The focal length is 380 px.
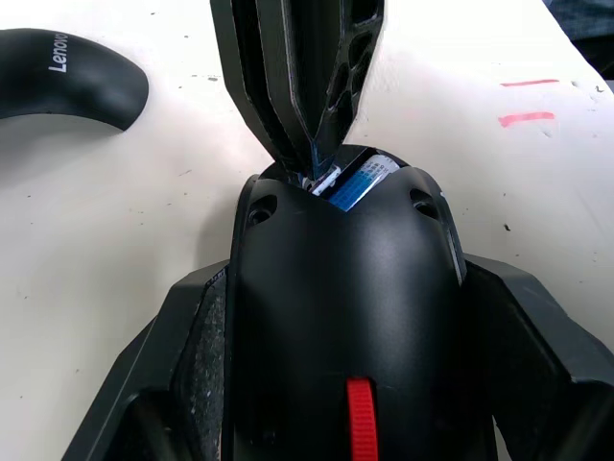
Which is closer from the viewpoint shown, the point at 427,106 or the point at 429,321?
the point at 429,321

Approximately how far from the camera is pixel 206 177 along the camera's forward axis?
0.445 feet

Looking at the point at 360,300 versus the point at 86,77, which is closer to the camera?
the point at 360,300

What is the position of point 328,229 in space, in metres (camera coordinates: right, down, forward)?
(0.005, -0.002, 0.089)

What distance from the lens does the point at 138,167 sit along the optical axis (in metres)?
0.142

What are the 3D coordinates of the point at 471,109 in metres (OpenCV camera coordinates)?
(0.064, -0.050, 0.146)

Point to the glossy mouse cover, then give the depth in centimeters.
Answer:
[59,82], 14.4 centimeters

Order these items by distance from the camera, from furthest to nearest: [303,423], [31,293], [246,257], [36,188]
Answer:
[36,188] → [31,293] → [246,257] → [303,423]

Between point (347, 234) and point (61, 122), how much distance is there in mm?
146

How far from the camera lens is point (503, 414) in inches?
2.80

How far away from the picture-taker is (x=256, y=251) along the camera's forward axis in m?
0.090

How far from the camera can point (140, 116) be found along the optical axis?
0.518ft

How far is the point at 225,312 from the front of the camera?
83mm

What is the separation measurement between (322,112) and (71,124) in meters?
0.132

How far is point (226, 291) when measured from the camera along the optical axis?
86mm

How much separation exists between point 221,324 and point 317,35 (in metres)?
0.060

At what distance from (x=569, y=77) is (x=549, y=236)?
84 mm

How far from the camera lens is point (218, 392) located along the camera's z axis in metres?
0.073
